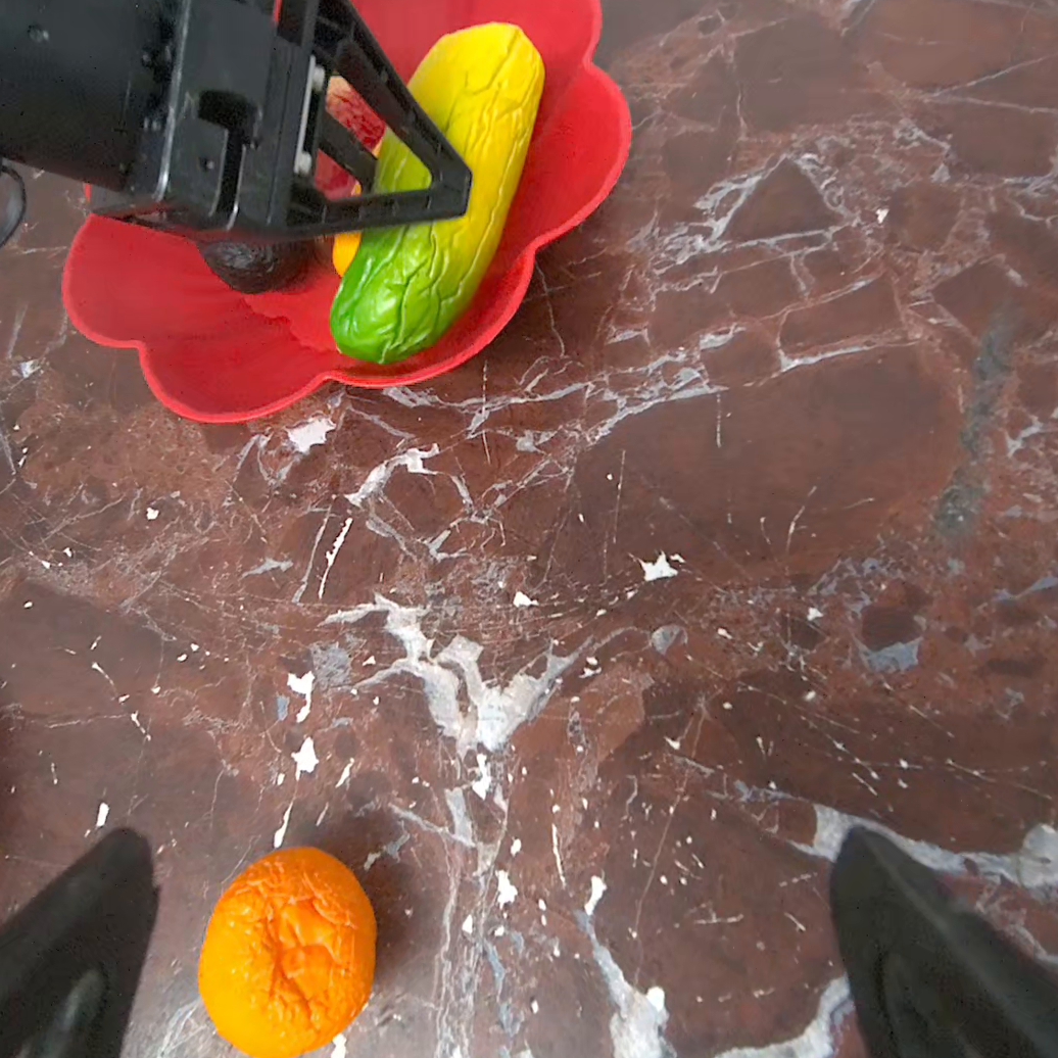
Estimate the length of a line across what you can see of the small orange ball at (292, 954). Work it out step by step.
Actual span ~ 4.8 cm
Endpoints: (202, 951), (373, 957)
Span in the image = sqrt((373 - 202)**2 + (957 - 951)**2) = 171 px
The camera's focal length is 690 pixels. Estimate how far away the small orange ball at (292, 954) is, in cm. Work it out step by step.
Distance = focal length * actual span / span in the image = 690 * 4.8 / 171 = 19.4 cm
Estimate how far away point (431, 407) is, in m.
0.296
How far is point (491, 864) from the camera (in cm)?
22.5
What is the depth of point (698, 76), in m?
0.332
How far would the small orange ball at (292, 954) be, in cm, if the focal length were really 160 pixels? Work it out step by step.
Distance = focal length * actual span / span in the image = 160 * 4.8 / 171 = 4.5 cm
